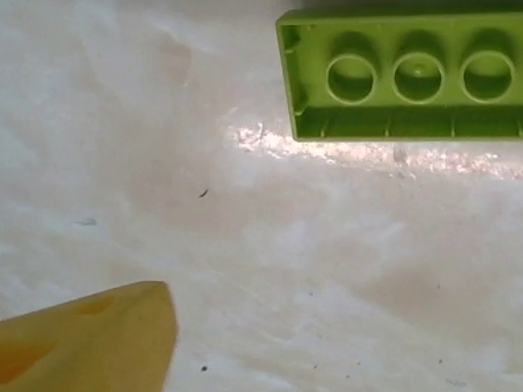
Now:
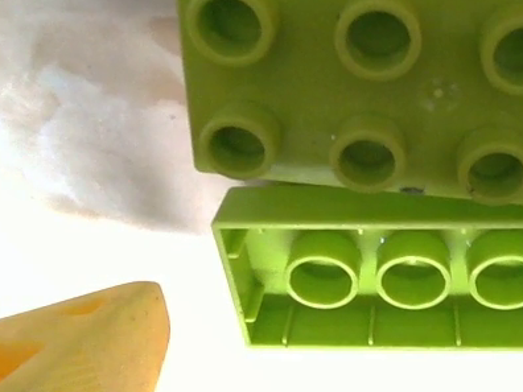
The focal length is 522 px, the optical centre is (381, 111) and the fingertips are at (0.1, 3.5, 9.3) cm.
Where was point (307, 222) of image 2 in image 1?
[341, 17]
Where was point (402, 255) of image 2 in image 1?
[409, 52]
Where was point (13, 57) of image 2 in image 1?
out of view
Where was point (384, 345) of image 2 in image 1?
[397, 136]
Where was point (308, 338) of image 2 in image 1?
[340, 132]
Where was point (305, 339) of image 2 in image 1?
[338, 133]
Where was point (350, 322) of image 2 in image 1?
[373, 121]
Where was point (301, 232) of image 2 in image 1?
[337, 42]
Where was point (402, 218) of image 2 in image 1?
[407, 14]
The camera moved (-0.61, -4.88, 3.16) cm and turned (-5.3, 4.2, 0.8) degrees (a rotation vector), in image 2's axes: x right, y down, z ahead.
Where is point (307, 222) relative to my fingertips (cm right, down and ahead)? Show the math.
Match in image 1: (341, 17)
Lens distortion: small
Corrected for the turn = (341, 17) rotated by (5.3, -4.2, -0.8) degrees = (299, -34)
Shift in y = -34 − 222 = -256 px
Pixels from centre = -34 − 111 = -145 px
Depth = (focal length × move down − pixels from centre × move ahead) ÷ shift = (522 × (-4.88) − (-145) × 3.16) ÷ (-256) = (-2547.36 − (-458.2)) ÷ (-256) = -2089.16 ÷ (-256) = 8.2 cm
Right of the camera = (x − centre x) × depth ÷ focal length = (307 − 381) × 8.2 ÷ 522 = -1.2 cm
Down from the camera = (y − centre y) × depth ÷ focal length = (222 − 111) × 8.2 ÷ 522 = 1.7 cm
From the fingertips = (right, down, depth) − fingertips = (-1.2, 1.7, 8.2) − (0.1, 3.5, 9.3) = (-1.3, -1.8, -1.1) cm
Between the fingers? no
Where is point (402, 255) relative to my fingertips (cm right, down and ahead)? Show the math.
Match in image 1: (409, 52)
Lens distortion: small
Corrected for the turn = (409, 52) rotated by (5.3, -4.2, -0.8) degrees = (370, 2)
Shift in y = 2 − 255 = -253 px
Pixels from centre = 2 − 111 = -109 px
Depth = (focal length × move down − pixels from centre × move ahead) ÷ shift = (522 × (-4.88) − (-109) × 3.16) ÷ (-253) = (-2547.36 − (-344.44)) ÷ (-253) = -2202.92 ÷ (-253) = 8.7 cm
Right of the camera = (x − centre x) × depth ÷ focal length = (402 − 381) × 8.7 ÷ 522 = 0.3 cm
Down from the camera = (y − centre y) × depth ÷ focal length = (255 − 111) × 8.7 ÷ 522 = 2.4 cm
From the fingertips = (right, down, depth) − fingertips = (0.3, 2.4, 8.7) − (0.1, 3.5, 9.3) = (0.2, -1.1, -0.6) cm
Between the fingers? maybe
